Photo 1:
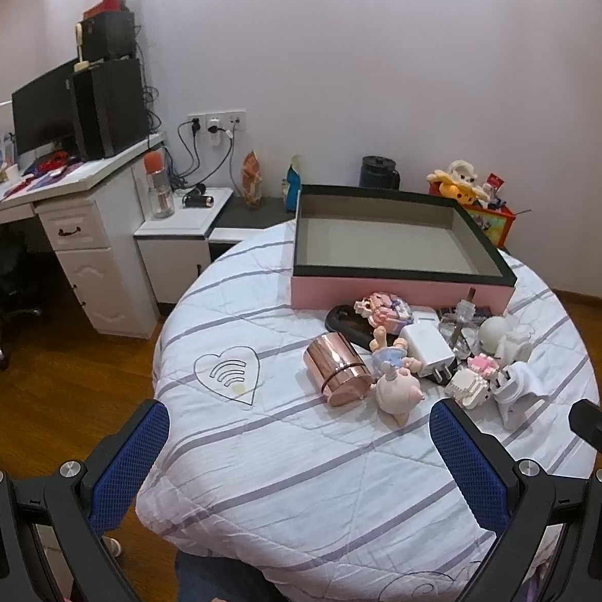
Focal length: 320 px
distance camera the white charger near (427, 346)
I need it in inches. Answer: 11.3
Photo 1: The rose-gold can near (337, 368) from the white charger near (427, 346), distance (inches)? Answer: 3.9
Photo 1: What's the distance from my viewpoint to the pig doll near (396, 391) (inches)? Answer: 9.8
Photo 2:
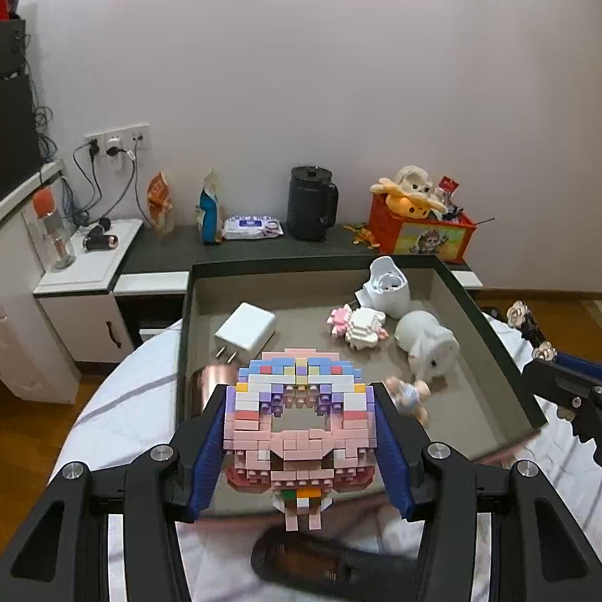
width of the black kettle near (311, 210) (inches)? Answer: 6.2
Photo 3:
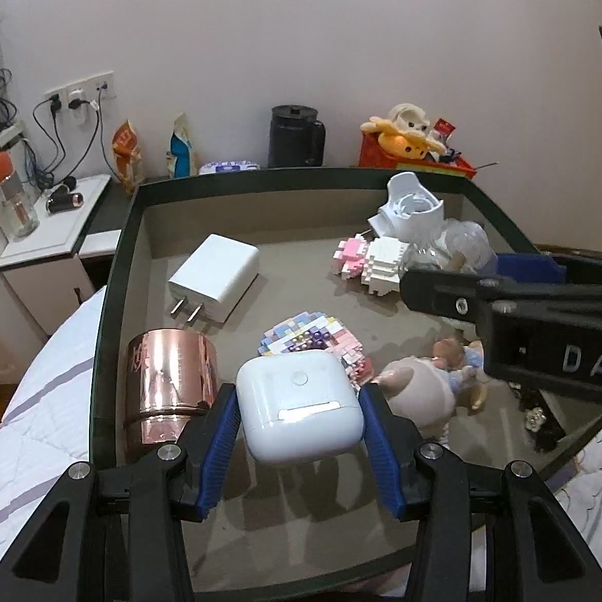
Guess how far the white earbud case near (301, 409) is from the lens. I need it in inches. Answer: 3.9
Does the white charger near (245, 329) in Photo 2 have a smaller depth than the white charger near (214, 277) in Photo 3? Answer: No
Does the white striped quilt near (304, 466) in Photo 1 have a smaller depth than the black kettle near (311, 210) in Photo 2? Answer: Yes
